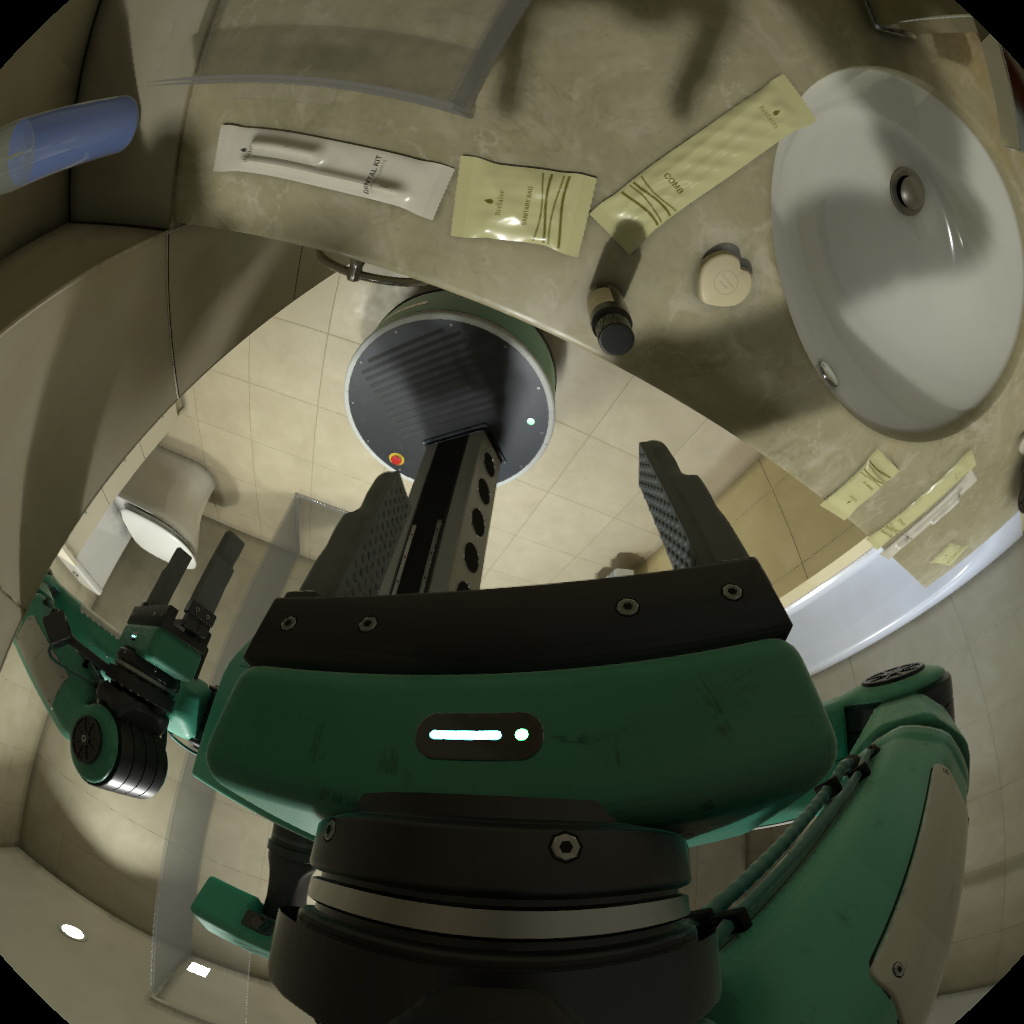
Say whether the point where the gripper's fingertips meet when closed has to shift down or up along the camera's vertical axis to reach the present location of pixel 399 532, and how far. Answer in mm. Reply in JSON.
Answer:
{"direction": "down", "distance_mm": 23}

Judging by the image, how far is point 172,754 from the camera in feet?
3.94

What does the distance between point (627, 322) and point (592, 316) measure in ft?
0.09

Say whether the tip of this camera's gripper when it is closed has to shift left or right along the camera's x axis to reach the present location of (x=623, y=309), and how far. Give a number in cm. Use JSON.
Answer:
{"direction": "right", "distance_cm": 7.2}

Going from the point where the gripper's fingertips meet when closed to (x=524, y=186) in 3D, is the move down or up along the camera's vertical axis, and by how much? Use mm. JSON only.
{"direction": "up", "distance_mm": 217}

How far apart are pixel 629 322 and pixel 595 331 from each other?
0.96 inches

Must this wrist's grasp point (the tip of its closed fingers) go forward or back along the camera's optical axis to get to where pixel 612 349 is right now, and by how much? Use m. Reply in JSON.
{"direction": "forward", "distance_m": 0.079}

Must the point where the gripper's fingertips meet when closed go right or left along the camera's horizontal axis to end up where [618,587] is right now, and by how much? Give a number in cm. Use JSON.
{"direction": "right", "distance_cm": 1.7}

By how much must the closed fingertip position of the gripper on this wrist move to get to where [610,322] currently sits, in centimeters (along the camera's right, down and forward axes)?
(5.9, -10.4, 6.7)

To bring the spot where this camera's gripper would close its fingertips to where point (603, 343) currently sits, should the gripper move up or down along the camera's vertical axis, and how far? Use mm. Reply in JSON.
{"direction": "up", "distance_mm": 93}

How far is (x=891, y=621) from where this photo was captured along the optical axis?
121.3cm

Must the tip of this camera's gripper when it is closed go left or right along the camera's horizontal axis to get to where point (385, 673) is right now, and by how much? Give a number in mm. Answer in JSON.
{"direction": "left", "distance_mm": 26}

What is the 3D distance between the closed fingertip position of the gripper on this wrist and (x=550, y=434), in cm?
91.4

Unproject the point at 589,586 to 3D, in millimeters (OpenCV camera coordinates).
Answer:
(15, 14, 77)

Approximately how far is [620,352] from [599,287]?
0.08m

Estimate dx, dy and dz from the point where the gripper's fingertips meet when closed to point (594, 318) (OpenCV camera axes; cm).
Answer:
(5.3, -11.6, 8.7)

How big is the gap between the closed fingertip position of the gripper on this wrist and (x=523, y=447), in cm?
94.2

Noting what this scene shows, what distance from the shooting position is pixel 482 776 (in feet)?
0.16

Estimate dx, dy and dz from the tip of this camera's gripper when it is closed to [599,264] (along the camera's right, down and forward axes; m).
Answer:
(0.065, -0.177, 0.106)

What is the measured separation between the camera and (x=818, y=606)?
1.61 metres
